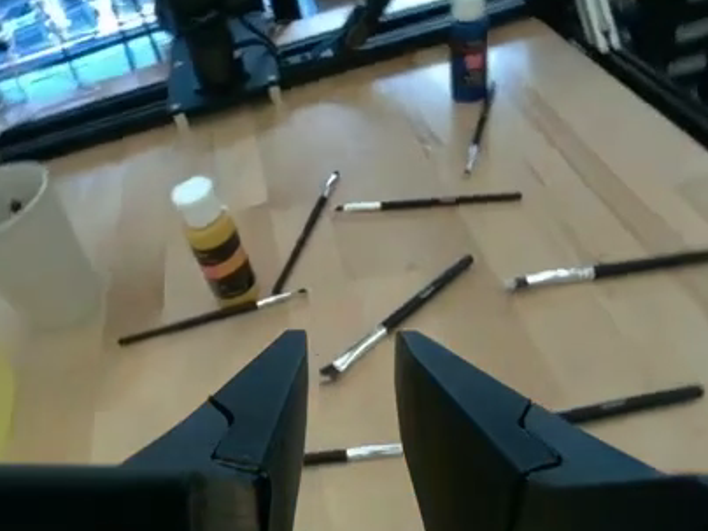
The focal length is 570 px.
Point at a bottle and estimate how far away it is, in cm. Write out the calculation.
Position in the image: (211, 226)
Opposite edges: (193, 252), (237, 231)
Apparent span = sqrt((237 - 193)^2 + (252 - 231)^2) = 49 px
Physical span: about 3.2 cm
Distance = focal length * physical span / apparent span = 570 * 3.2 / 49 = 37.2 cm
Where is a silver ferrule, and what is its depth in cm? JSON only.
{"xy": [382, 451], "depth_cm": 31.1}
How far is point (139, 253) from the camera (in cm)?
48.7
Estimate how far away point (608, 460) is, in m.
0.060
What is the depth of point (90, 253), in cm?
50.3
